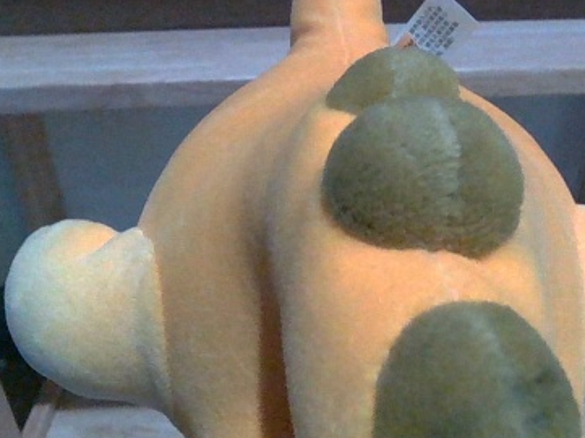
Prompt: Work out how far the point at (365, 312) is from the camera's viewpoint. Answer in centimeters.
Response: Approximately 6.6 centimeters.

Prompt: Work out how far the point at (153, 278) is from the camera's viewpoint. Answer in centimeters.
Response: Approximately 14.3 centimeters.

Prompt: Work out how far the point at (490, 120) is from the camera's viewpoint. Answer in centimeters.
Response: Approximately 7.1 centimeters.

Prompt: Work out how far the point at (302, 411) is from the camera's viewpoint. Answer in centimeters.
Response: Approximately 7.0 centimeters.

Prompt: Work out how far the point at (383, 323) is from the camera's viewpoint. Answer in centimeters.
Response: Approximately 6.4 centimeters.

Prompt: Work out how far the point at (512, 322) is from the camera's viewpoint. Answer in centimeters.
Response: Approximately 6.1 centimeters.

